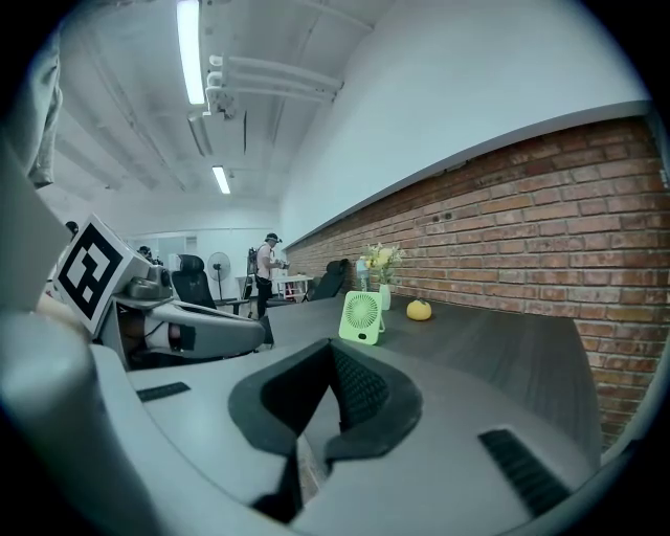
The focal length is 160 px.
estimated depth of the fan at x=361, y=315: 0.5 m
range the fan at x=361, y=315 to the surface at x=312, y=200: 1.9 m
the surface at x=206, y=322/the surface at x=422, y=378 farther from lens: The surface at x=422, y=378
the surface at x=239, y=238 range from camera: 4.3 m
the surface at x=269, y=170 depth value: 3.2 m
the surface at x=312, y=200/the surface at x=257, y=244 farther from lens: The surface at x=257, y=244
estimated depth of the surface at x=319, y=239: 2.2 m
